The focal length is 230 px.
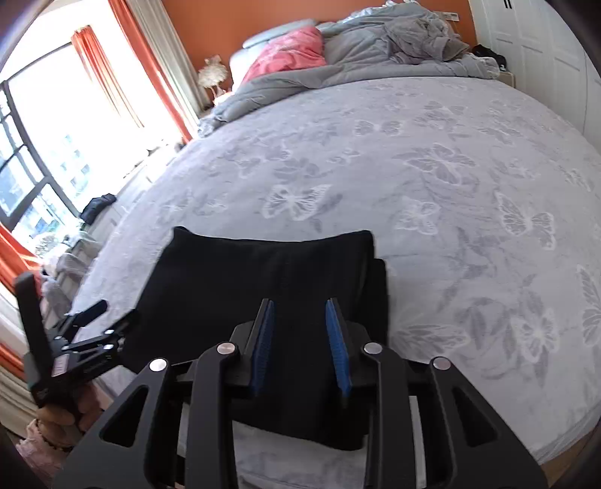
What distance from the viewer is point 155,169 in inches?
61.27

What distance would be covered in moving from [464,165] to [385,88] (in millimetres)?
626

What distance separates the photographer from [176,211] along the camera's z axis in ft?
1.623

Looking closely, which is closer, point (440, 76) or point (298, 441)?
point (298, 441)

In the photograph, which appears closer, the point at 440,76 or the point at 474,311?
the point at 474,311

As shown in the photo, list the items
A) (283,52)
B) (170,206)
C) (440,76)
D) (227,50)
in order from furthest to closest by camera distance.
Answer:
(227,50) → (283,52) → (440,76) → (170,206)

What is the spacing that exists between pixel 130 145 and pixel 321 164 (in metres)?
2.277

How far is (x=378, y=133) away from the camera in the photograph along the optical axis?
1.451 feet

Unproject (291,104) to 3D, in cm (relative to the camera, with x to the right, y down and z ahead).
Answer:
(-3.0, -58.9, 84.6)

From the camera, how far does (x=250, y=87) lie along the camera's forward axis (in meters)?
0.938

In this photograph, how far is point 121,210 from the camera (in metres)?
1.275

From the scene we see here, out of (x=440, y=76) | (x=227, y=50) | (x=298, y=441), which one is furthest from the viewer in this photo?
(x=227, y=50)

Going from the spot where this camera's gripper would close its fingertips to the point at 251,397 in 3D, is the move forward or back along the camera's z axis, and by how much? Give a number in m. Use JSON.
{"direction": "back", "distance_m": 0.068}

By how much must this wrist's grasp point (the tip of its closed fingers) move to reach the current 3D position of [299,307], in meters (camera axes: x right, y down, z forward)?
(-0.001, 0.015, 0.054)

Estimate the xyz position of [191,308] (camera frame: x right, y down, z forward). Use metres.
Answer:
(-0.117, 0.069, 0.226)

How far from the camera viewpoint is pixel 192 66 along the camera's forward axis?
1.633m

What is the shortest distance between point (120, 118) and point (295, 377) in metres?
2.616

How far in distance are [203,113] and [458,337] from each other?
7.835ft

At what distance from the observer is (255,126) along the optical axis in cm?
75.3

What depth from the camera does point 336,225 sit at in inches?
11.82

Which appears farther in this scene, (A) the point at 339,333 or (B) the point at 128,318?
(B) the point at 128,318

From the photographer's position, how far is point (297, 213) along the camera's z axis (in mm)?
344

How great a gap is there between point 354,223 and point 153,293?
0.916 ft

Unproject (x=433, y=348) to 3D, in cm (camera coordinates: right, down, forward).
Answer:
(11.9, 9.2, 16.4)

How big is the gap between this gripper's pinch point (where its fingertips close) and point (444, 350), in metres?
0.142

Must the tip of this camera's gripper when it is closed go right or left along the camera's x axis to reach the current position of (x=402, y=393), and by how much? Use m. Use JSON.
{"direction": "right", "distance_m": 0.029}

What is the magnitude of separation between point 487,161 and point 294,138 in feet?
1.473
